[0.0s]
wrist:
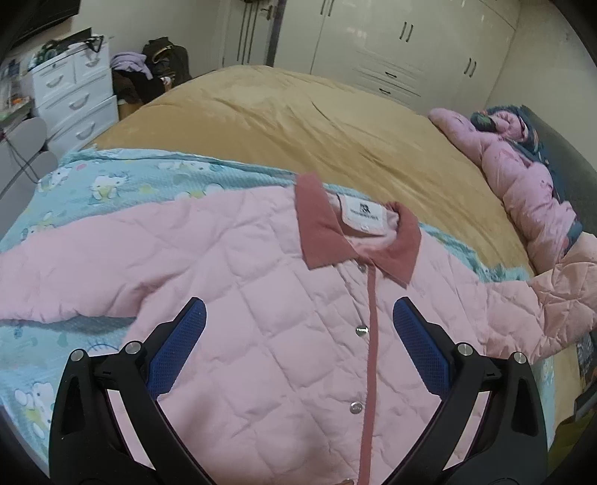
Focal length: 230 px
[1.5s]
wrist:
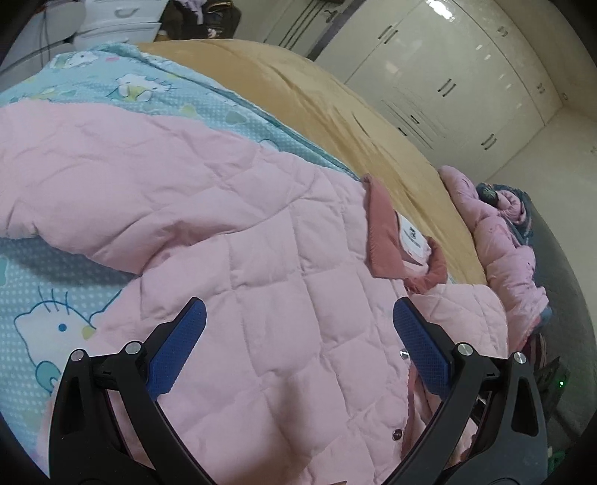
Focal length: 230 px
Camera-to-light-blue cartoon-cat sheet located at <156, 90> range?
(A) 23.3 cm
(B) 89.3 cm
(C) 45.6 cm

(A)

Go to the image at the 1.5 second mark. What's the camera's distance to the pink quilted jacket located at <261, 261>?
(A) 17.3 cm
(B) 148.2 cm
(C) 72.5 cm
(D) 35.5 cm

(A)

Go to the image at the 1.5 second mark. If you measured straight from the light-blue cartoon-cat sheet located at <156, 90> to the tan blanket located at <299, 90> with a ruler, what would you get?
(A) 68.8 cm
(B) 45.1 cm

(B)

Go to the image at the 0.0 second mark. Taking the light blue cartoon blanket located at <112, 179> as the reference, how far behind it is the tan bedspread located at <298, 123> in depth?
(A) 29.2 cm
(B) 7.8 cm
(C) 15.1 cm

(A)

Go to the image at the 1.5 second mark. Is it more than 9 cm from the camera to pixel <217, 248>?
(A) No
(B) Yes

(B)

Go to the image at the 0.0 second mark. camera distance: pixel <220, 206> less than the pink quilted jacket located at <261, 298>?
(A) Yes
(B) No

(B)

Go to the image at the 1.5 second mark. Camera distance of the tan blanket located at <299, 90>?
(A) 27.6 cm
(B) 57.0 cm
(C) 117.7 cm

(B)

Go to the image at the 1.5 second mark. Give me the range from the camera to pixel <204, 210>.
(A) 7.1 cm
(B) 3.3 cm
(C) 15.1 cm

(C)

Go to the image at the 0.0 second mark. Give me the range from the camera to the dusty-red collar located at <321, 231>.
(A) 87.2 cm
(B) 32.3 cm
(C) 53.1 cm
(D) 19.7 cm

(B)

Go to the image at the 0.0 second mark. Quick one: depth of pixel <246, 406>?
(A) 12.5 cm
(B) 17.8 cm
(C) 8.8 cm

(B)

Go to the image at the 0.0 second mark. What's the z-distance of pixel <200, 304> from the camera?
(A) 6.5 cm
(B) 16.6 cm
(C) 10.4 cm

(C)

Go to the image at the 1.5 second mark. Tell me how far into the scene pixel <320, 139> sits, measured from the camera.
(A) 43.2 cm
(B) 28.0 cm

(A)

